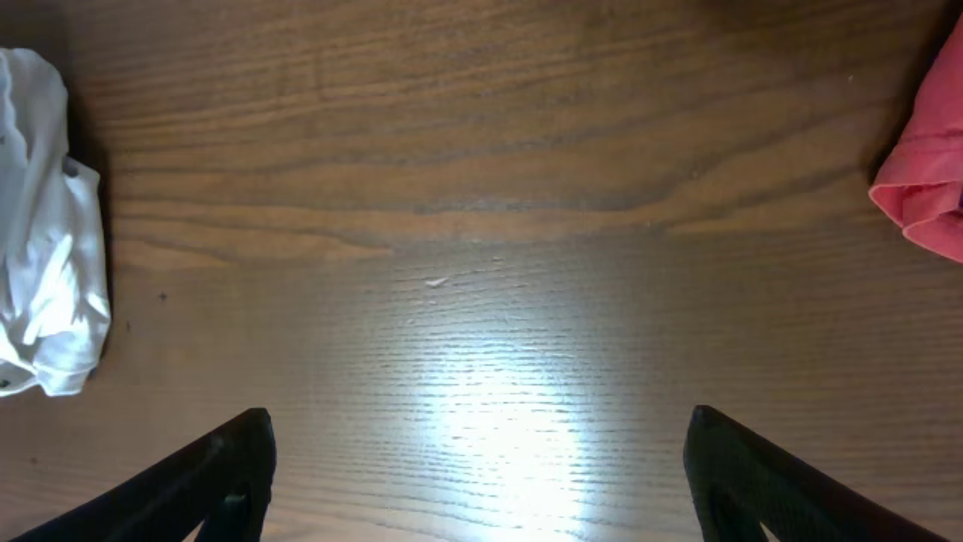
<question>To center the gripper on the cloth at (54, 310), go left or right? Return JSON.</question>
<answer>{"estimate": "left"}</answer>
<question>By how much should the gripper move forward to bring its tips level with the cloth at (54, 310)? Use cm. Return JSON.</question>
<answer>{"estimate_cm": 18.5}</answer>
